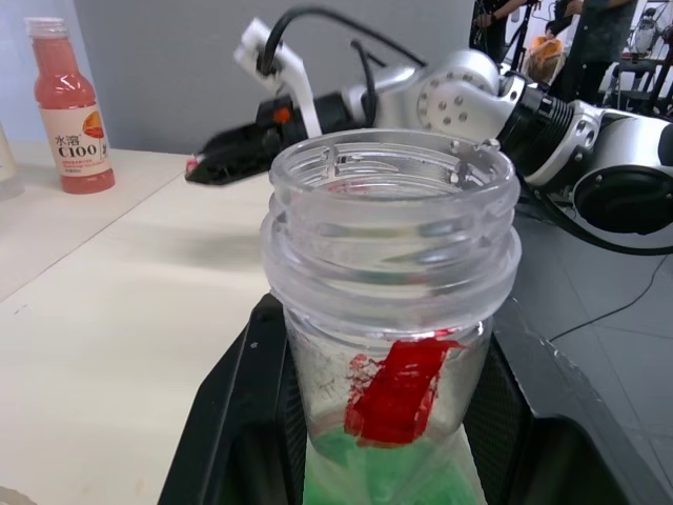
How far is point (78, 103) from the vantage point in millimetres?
496

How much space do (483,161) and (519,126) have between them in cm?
27.1

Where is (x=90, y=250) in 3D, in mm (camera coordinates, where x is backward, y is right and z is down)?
(-406, -240, -1)

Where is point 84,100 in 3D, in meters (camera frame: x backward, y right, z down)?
(-0.502, -0.305, -0.185)

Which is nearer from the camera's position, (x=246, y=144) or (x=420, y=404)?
(x=420, y=404)

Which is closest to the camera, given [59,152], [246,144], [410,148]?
[410,148]

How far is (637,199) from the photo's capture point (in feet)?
0.92

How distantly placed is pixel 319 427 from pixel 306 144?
49mm

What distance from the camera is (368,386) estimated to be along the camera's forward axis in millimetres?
62

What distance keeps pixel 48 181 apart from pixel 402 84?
50.9 cm

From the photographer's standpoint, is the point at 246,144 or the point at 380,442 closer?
the point at 380,442

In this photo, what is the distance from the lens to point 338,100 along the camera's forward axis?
0.33 meters

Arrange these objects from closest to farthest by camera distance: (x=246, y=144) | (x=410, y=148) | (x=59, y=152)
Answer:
(x=410, y=148) < (x=246, y=144) < (x=59, y=152)

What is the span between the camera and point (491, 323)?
6.7cm

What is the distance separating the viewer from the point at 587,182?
0.30m

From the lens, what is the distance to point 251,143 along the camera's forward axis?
32.8 centimetres

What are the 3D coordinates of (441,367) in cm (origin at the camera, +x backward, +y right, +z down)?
(-6.1, 1.6, 1.7)

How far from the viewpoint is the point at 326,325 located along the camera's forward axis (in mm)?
60

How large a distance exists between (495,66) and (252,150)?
19.6cm

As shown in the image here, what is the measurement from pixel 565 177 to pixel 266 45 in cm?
24.1

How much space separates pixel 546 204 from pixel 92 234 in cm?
44.2

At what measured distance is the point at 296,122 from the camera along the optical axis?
31.5 cm

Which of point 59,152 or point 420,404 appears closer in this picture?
point 420,404
